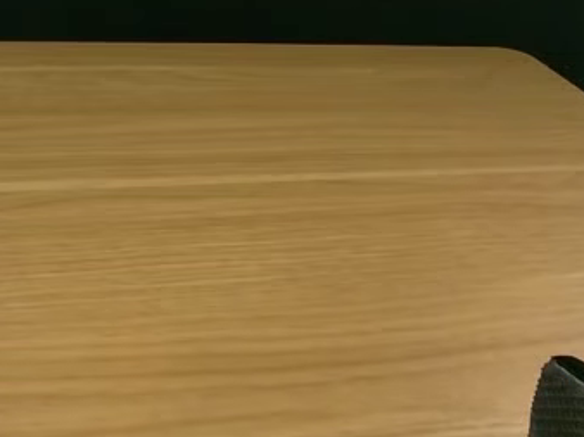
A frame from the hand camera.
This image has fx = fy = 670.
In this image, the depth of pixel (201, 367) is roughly 31 cm.
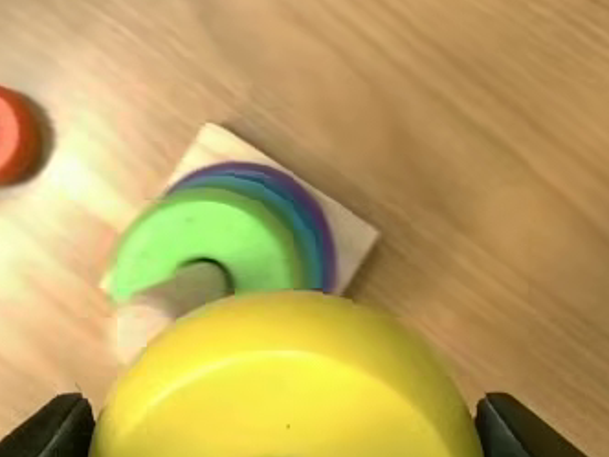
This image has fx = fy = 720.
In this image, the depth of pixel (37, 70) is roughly 31 cm.
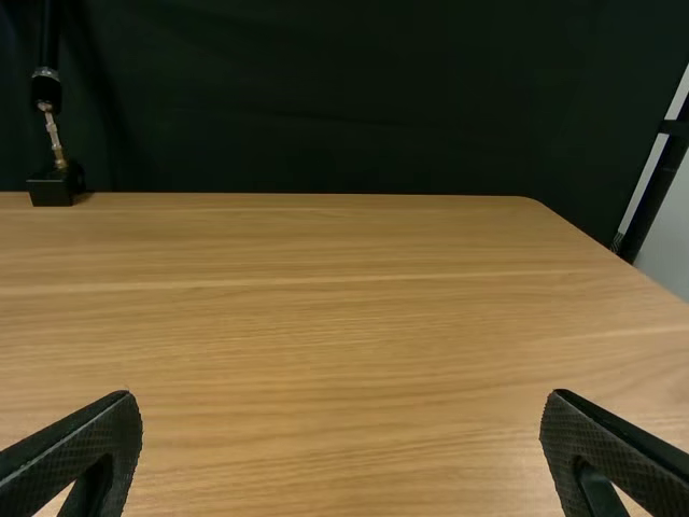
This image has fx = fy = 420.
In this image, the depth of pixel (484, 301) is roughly 42 cm.
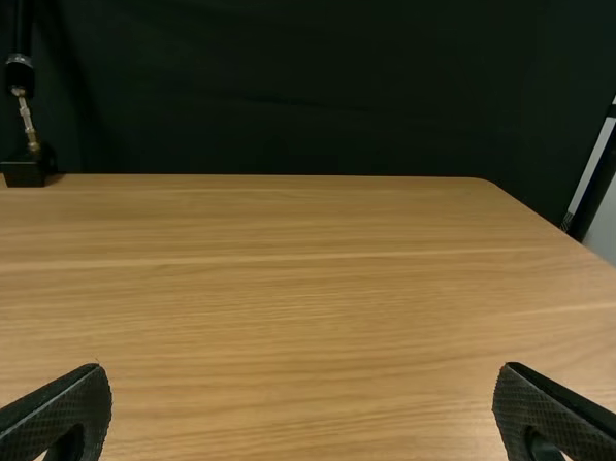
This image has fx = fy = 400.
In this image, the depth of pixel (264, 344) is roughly 31 cm.
